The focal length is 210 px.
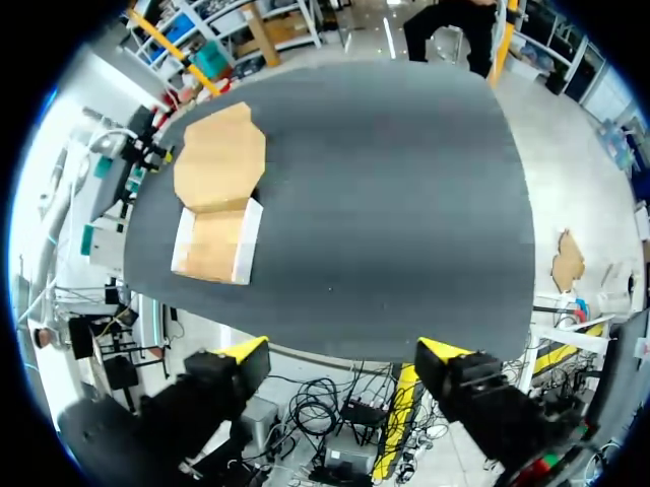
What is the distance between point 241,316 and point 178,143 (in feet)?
2.161

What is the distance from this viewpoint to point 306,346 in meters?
0.313

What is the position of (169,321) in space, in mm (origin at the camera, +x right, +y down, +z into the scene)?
(-1479, 527, 1350)

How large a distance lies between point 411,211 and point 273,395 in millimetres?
1152

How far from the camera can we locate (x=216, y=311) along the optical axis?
357 millimetres

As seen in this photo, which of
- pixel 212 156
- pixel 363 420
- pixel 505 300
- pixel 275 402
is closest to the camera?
pixel 505 300

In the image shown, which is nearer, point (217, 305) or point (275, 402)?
point (217, 305)

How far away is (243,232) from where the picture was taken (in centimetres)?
31.9

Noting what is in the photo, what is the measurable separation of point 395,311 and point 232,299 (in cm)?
28.5

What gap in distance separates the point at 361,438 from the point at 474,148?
1.237 m

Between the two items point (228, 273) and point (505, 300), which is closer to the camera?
point (505, 300)

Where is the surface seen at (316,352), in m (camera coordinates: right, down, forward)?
(-0.036, 0.144, 0.308)

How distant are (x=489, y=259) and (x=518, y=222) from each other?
9.8 cm

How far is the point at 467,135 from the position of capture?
30.3 cm

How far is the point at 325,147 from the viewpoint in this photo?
35.6cm

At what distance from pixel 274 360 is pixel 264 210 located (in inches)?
35.91

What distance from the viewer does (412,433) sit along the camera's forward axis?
2.811 feet

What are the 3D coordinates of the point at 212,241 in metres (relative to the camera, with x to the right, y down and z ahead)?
(-0.258, -0.037, 0.377)

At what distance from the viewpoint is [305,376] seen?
0.954 meters

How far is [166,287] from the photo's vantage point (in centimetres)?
40.4

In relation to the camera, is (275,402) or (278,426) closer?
(278,426)

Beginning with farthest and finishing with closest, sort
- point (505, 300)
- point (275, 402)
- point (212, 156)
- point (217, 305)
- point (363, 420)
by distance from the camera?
point (275, 402) → point (363, 420) → point (217, 305) → point (212, 156) → point (505, 300)

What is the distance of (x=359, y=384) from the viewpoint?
0.901 meters
